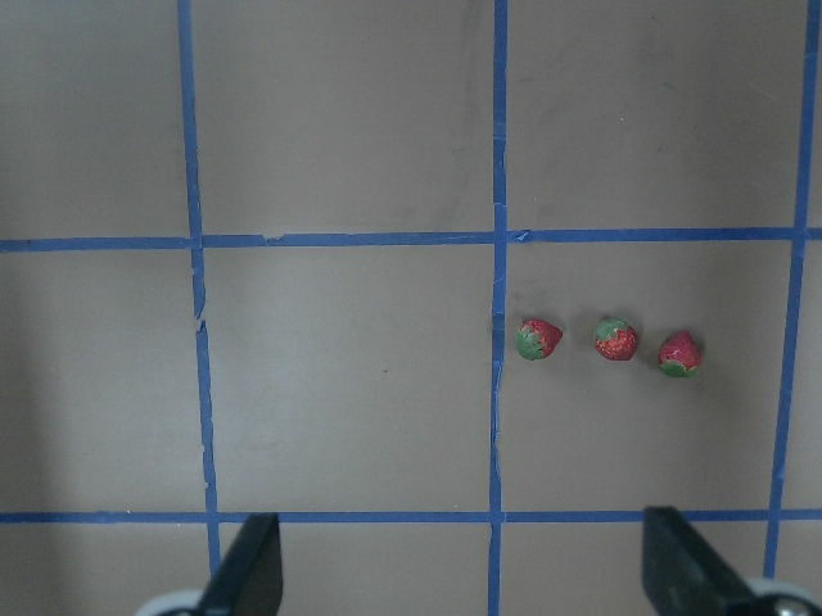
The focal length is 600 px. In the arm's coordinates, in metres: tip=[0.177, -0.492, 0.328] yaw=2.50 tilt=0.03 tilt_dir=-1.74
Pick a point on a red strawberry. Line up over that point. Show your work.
Red strawberry: pixel (614, 336)
Spot straight below the gripper: (437, 347)
Offset right in the image: about 0.134 m
Offset up in the image: about 0.011 m
Image right, in the arm's axes = (cos(yaw), sin(yaw)) = (cos(2.50), sin(2.50)) = (-0.801, 0.598)
Image up, in the arm's axes = (-sin(yaw), cos(yaw)) = (-0.598, -0.801)
Move = offset right * image right + offset up * image up = 0.134 * (-0.801, 0.598) + 0.011 * (-0.598, -0.801) = (-0.114, 0.071) m
New position = tip + move = (0.177, -0.492) + (-0.114, 0.071) = (0.063, -0.421) m
Distance to move = sqrt((-0.114)^2 + 0.071^2) = 0.134 m
Lined up to begin with (within 0.02 m)? 0.134 >= 0.02, so no
